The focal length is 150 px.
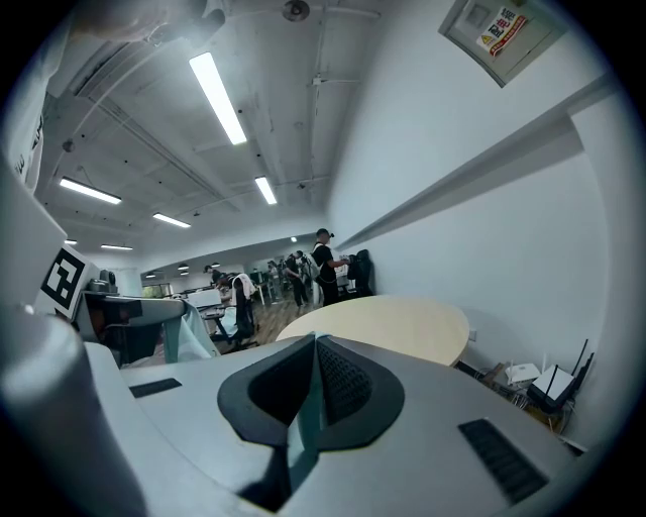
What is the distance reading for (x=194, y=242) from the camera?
4313 millimetres

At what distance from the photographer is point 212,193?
10.391 feet

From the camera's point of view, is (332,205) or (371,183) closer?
(371,183)

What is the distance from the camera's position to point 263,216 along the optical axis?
4582 mm

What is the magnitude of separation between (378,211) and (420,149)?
2.714ft

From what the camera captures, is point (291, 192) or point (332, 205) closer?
point (332, 205)

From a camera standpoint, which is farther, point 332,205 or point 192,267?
point 192,267

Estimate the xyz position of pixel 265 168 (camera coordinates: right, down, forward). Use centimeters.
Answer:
(-120.1, -198.7, 294.5)

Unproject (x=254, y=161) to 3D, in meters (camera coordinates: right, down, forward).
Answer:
(-1.329, -1.972, 2.625)

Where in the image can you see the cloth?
(301, 429)

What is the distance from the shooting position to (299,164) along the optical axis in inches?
115.87

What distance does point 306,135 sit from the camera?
2199 millimetres

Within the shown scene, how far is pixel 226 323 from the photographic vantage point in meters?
1.653

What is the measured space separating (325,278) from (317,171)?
2307mm

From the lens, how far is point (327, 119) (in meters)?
1.741

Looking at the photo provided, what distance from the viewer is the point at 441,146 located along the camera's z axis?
2.132ft

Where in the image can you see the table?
[394, 324]

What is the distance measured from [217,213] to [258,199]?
1.614 m

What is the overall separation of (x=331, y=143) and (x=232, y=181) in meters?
2.385
